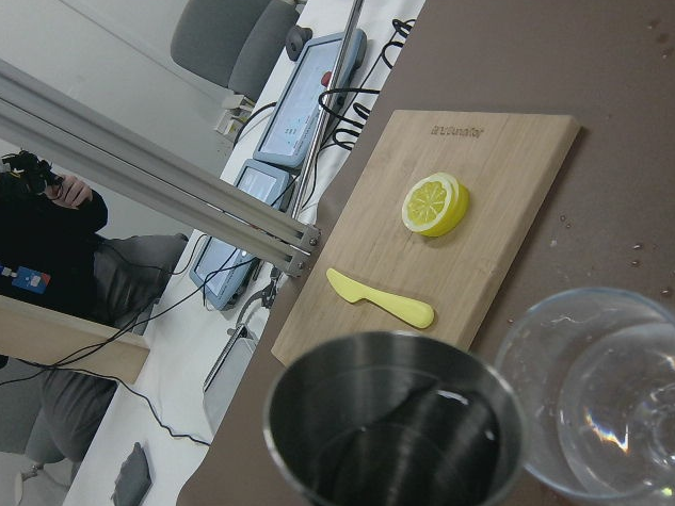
Input: how far away is point x=32, y=221 from the camera in this shot
Use metres.
Output: About 1.338 meters.
Input: Check whether the distance from the camera to point x=255, y=152 is below 2 meters.
Output: Yes.
Input: I need to know which is nearer the camera, point x=15, y=221 or point x=272, y=22.
Output: Point x=15, y=221.
Input: How far from the camera would you say point x=511, y=361 is? Use metres.
Output: About 0.179 meters.
Input: I need to know which is nearer the camera, point x=502, y=390 or point x=231, y=459.
Output: Point x=502, y=390.
